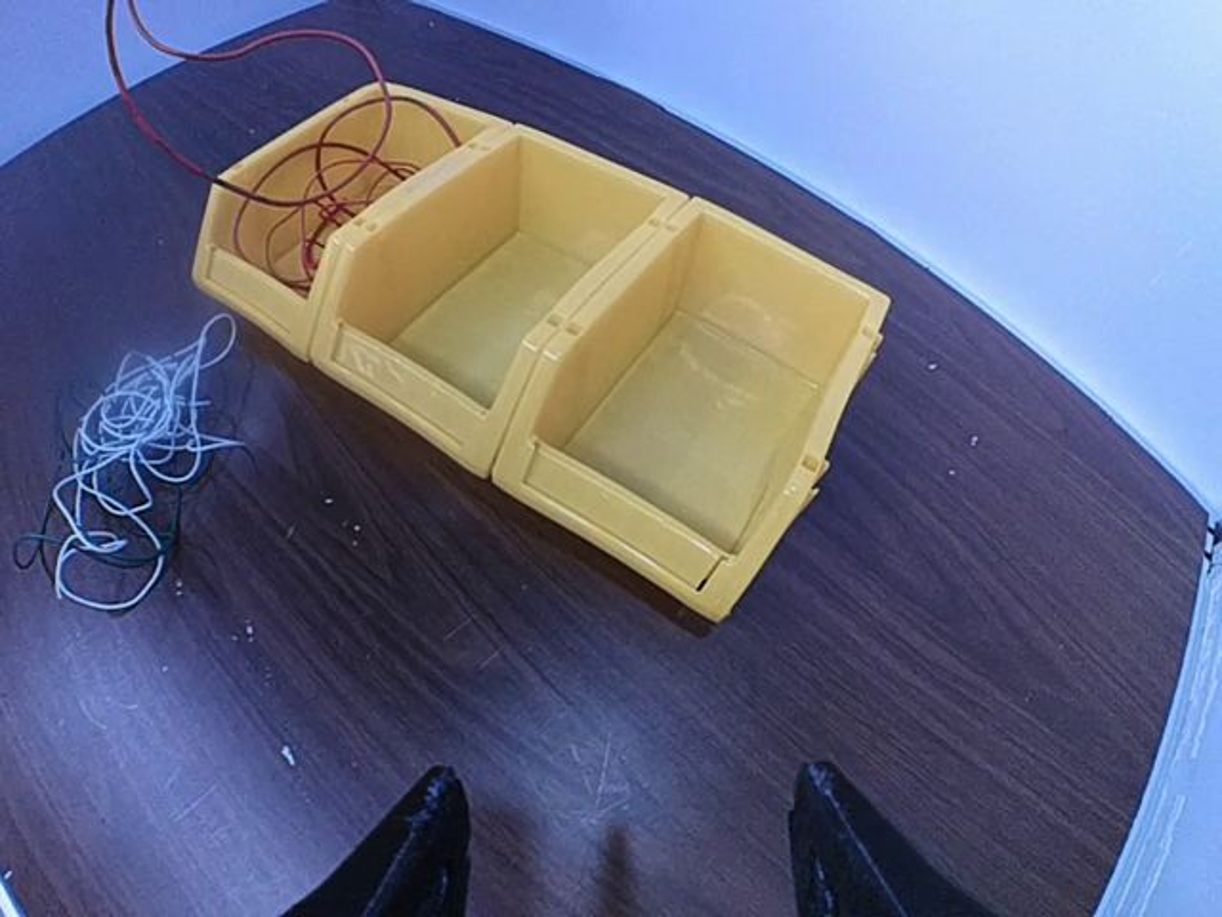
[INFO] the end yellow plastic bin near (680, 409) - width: 120 millimetres
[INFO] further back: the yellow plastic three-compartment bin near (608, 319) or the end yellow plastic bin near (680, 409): the end yellow plastic bin
